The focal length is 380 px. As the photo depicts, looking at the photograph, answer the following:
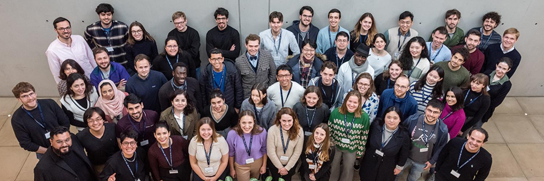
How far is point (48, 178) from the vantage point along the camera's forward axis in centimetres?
334

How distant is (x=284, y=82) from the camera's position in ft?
13.8

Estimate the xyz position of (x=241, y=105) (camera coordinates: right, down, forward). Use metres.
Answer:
(-0.34, 0.17, 4.19)

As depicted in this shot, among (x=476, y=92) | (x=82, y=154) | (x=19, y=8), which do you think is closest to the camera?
(x=82, y=154)

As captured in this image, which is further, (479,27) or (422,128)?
(479,27)

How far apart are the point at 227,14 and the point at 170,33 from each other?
32.9 inches

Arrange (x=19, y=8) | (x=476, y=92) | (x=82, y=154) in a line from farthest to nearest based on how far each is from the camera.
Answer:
(x=19, y=8) → (x=476, y=92) → (x=82, y=154)

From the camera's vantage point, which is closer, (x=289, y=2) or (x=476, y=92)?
(x=476, y=92)

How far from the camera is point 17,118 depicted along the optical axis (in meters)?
3.68

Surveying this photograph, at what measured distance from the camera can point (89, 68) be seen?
4.97 m

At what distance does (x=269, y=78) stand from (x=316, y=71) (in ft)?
2.00

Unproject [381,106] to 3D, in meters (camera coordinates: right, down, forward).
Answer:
(1.24, 0.18, 4.25)

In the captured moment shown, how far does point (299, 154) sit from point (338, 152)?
1.57ft

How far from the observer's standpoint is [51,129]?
389 cm

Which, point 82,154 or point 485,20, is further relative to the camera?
point 485,20

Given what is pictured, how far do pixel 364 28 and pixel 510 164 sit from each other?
2.61 metres

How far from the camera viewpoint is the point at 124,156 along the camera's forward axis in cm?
361

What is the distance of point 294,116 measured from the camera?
147 inches

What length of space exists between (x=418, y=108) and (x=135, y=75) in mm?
3325

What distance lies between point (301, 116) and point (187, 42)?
2111 mm

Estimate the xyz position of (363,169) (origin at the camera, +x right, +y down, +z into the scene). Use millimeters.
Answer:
(1009, 876, 4161)

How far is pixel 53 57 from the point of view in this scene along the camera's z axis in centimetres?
463

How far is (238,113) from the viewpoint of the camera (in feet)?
15.7
